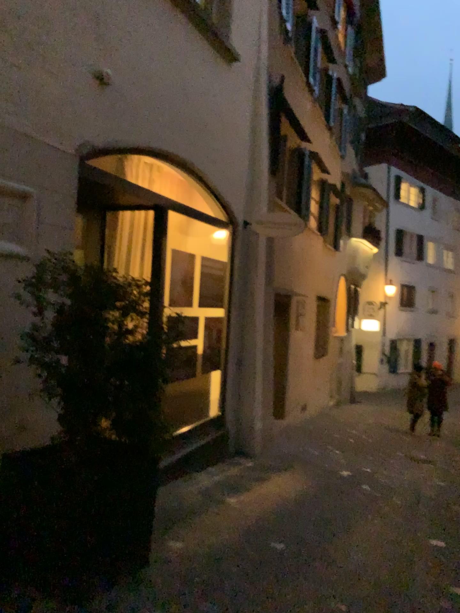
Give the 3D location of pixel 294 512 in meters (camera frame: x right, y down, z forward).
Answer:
(0.52, 1.68, 4.03)

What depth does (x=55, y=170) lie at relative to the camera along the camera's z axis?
3023 mm

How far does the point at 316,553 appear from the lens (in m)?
3.30

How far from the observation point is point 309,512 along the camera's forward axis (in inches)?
161

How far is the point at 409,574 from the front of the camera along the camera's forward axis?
3.18 m

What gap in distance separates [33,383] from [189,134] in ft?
8.68

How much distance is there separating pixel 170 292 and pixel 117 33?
6.98 feet

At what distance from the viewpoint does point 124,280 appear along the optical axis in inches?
109

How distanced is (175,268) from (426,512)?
124 inches

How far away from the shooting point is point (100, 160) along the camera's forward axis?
346 centimetres

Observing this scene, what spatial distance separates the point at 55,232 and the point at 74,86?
3.01 ft

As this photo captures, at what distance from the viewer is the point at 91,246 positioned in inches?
174

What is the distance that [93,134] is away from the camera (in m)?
3.33

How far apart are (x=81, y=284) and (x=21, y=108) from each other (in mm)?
1095

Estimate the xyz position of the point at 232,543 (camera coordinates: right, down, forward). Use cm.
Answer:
(2, 155, 325)

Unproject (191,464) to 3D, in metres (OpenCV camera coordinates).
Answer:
(-0.36, 1.59, 4.94)

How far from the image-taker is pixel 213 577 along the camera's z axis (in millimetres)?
2781
